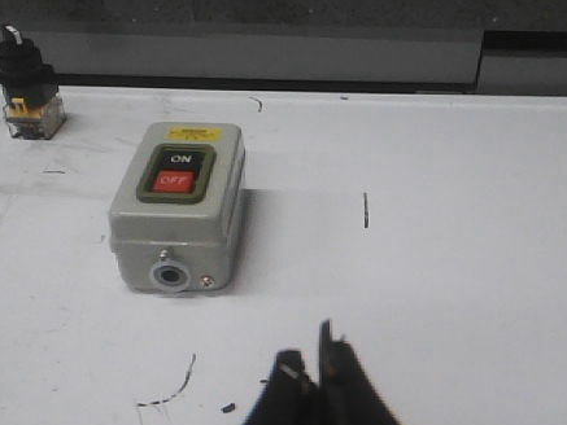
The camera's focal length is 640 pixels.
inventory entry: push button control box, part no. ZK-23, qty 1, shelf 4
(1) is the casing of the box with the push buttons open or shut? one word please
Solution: shut
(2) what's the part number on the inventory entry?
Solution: the part number is ZK-23.
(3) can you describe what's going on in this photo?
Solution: a grey box with on and off buttons sits on a white surface that has some dark marks on it. a small black part with a yellow and clear base is over at the left edge. the dark, blurry tips of a gripper poke in at the bottom.
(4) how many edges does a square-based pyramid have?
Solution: eight edges
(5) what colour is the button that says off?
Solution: the off button is red.
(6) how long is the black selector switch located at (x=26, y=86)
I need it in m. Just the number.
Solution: 0.071
